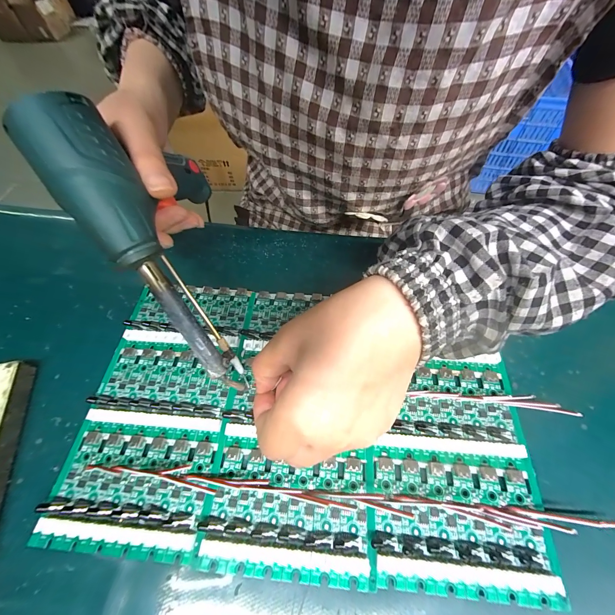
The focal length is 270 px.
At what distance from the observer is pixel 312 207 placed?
254mm

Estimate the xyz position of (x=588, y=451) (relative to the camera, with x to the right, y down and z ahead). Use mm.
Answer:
(186, 96, 182)

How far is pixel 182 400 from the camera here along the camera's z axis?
0.20 metres

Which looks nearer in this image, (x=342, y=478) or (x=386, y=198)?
(x=342, y=478)

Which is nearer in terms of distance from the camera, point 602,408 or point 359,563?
point 359,563

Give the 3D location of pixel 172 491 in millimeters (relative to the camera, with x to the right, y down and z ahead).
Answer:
(-87, 118, 176)

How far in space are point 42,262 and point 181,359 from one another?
0.20 m

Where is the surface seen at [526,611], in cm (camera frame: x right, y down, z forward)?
(11.6, 16.1, 14.5)

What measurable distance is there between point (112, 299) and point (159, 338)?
0.07 metres

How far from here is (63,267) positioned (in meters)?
0.27

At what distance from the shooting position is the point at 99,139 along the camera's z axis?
142mm

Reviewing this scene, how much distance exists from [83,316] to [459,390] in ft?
1.06

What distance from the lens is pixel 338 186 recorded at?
217 mm

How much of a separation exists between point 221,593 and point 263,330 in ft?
0.53

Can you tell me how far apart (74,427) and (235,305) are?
14.6 centimetres

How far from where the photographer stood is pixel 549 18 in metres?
0.13

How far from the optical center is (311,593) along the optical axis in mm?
153

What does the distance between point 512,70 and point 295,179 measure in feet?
0.49

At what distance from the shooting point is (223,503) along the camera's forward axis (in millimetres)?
173

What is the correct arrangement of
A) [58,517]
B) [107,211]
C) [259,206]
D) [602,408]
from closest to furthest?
1. [107,211]
2. [58,517]
3. [602,408]
4. [259,206]

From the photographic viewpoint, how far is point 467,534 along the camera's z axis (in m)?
0.16

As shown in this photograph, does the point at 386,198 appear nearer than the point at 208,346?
No

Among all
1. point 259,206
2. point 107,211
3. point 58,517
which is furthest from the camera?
point 259,206
